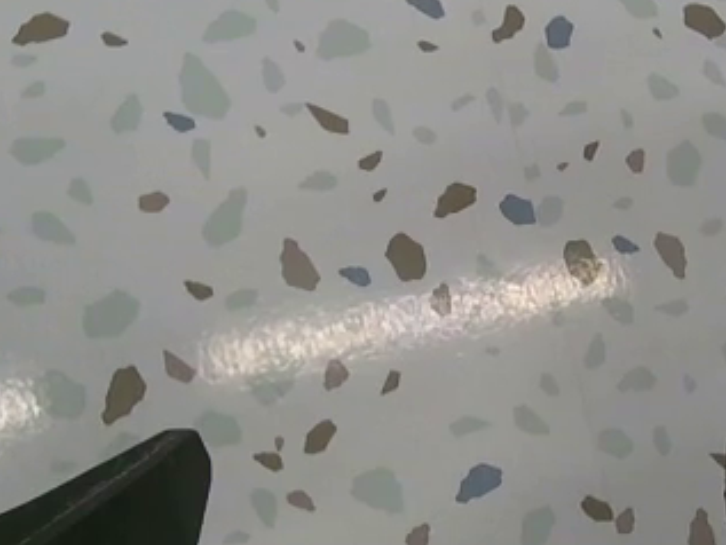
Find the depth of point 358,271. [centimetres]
33.7
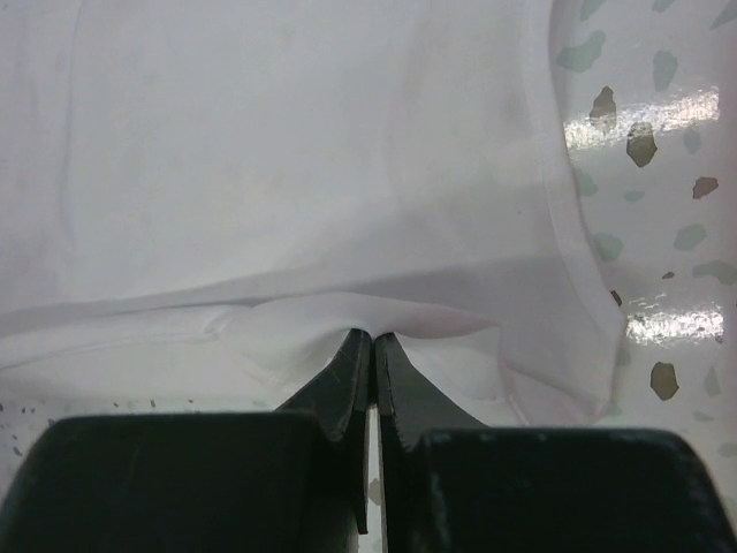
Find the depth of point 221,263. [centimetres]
32.3
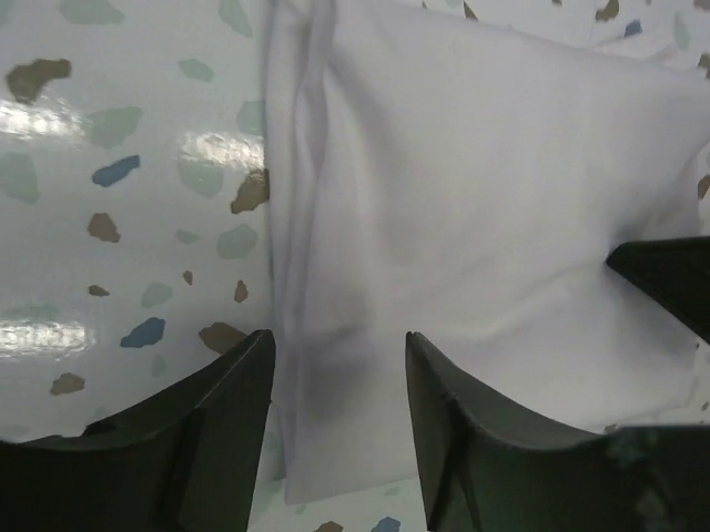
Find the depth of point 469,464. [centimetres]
6.5
